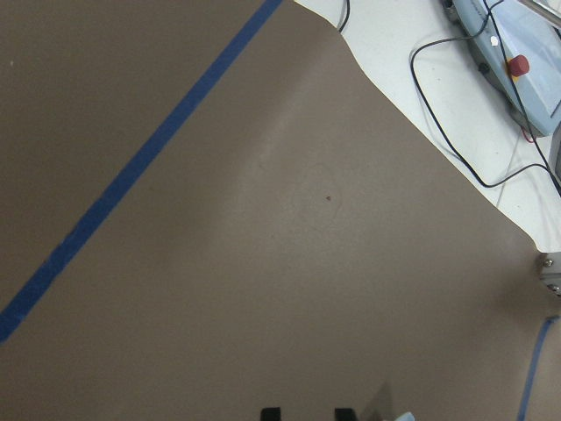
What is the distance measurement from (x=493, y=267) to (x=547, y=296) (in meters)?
0.102

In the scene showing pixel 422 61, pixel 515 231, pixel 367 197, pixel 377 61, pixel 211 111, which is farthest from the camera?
pixel 422 61

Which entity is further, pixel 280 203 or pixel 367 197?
pixel 367 197

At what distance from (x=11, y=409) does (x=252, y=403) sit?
0.134 metres

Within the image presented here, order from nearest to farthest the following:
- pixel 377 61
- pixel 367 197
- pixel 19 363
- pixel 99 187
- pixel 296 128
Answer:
pixel 19 363, pixel 99 187, pixel 296 128, pixel 367 197, pixel 377 61

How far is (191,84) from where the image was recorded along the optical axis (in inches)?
10.97

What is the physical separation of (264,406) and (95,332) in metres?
0.118

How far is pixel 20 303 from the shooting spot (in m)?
0.209

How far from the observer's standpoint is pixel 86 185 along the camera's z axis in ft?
0.769

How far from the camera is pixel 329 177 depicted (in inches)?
12.83

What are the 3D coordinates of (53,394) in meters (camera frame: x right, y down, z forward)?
(-0.118, 0.094, 0.210)

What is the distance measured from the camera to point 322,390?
0.291m

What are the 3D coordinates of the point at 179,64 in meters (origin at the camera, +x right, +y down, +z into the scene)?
(-0.069, -0.101, 0.276)

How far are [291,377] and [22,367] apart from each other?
0.161 m

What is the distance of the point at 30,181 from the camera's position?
0.221 meters

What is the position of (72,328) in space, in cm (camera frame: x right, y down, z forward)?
(-11.2, 6.2, 21.9)

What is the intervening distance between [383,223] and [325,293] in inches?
3.36

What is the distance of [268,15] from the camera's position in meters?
0.321

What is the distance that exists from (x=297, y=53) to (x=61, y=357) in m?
0.268

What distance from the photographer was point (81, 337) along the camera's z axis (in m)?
0.221

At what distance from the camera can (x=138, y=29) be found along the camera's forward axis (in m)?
0.266

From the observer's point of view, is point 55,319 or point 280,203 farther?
point 280,203

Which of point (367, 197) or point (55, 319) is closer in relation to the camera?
point (55, 319)
